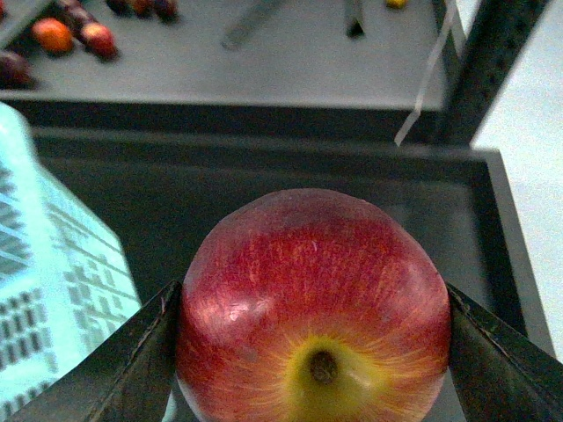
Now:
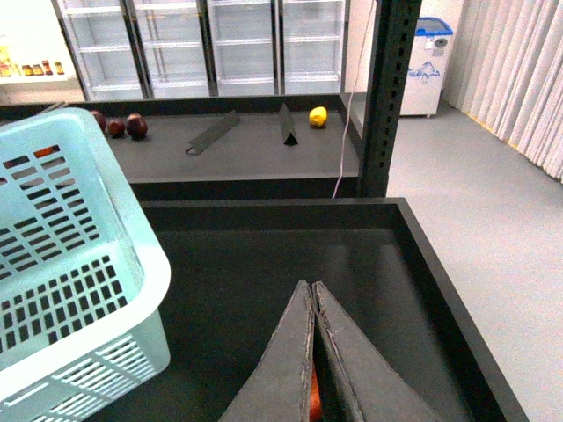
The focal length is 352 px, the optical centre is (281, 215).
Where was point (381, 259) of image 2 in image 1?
[449, 234]
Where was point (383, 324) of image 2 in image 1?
hidden
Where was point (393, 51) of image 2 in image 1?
out of view
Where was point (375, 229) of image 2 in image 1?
[449, 185]
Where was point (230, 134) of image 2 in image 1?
[279, 15]
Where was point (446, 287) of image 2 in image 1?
[530, 309]
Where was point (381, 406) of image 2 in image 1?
on the gripper
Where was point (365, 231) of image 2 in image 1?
[435, 188]
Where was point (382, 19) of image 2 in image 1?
out of view
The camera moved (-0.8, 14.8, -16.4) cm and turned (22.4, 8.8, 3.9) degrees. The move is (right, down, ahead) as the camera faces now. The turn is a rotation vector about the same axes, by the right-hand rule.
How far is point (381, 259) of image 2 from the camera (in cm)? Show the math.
In image 1: (449, 234)
Lens distortion: small
Corrected for the turn = (449, 234) rotated by (-22.4, -8.8, -3.9) degrees = (404, 366)
Shift in y = 366 − 259 = 107 px
Pixels from centre = 366 − 215 = 151 px
Depth = (focal length × move down − pixels from centre × move ahead) / shift = (352 × 14.8 − 151 × (-16.4)) / 107 = (5209.6 − (-2476.4)) / 107 = 7686 / 107 = 71.8 cm
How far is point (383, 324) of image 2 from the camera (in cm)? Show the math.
In image 1: hidden, so can't triangulate
Depth ≈ 58.9 cm
